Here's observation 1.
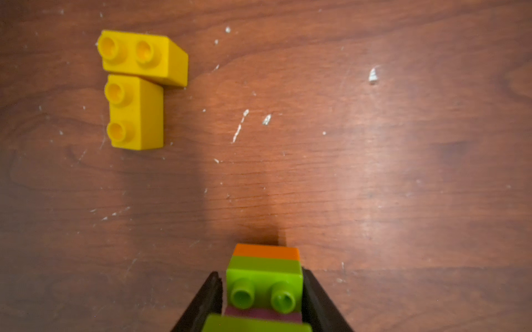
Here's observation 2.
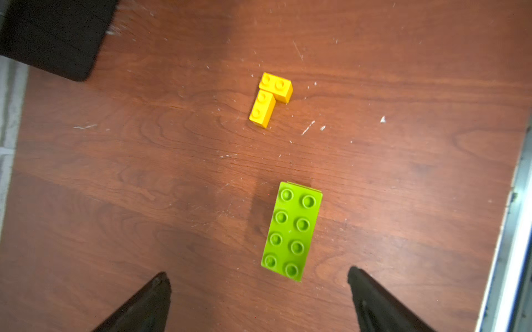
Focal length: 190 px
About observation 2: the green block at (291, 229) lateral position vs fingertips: right 0.9 inches
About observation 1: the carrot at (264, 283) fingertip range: 0.7 inches
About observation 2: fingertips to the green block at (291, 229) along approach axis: 1.6 inches
